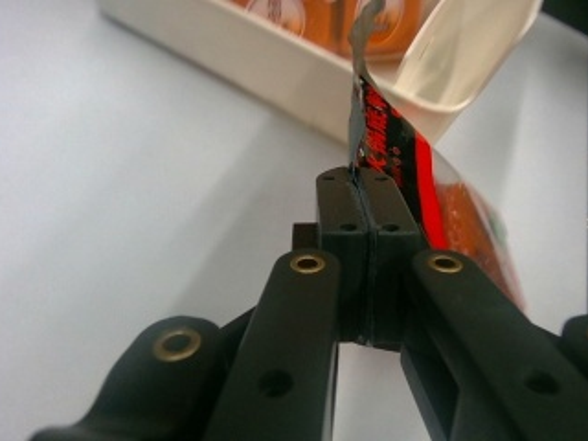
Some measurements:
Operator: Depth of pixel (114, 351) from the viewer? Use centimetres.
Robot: 14.8 centimetres
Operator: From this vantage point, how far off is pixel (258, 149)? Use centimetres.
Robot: 21.3 centimetres
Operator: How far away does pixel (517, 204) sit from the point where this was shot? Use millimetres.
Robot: 231 millimetres
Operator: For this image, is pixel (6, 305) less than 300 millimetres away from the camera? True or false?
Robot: true
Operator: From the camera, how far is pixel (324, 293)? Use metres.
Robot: 0.070 metres
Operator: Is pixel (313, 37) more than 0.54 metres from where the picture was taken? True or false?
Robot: false
